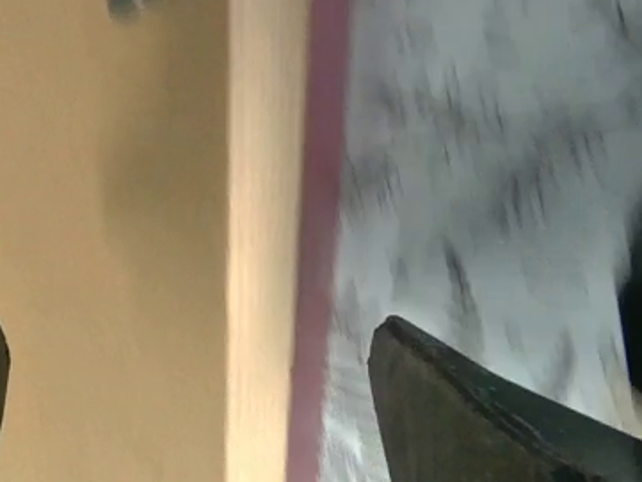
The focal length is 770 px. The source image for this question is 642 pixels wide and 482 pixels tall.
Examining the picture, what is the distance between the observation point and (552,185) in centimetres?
14.3

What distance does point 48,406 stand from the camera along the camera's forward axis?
21.5cm

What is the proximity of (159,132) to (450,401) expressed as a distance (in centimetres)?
9.1

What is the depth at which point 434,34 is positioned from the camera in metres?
0.14

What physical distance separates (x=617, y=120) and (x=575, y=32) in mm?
16

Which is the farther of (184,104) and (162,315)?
(162,315)

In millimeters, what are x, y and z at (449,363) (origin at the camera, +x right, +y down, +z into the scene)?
(18, 18, 117)

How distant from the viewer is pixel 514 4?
135mm

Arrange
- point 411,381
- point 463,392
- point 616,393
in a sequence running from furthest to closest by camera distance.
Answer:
point 616,393 > point 411,381 > point 463,392

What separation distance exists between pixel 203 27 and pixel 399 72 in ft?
0.13

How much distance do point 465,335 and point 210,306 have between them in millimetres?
56

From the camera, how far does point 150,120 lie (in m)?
0.17

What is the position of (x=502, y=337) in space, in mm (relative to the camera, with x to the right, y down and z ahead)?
(34, 19, 158)

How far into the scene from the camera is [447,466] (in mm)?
109

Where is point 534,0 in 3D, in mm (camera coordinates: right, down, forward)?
(34, -39, 133)

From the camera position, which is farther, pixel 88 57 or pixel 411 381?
pixel 88 57

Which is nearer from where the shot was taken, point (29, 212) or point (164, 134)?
point (164, 134)

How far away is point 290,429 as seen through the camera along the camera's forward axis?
0.19 metres

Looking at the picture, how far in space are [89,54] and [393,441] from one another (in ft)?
0.34

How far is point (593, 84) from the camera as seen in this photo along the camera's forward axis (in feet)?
0.44

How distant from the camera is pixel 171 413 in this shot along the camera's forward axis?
0.640 ft

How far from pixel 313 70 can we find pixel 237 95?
0.02 m

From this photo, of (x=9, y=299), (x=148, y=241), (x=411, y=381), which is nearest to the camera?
(x=411, y=381)
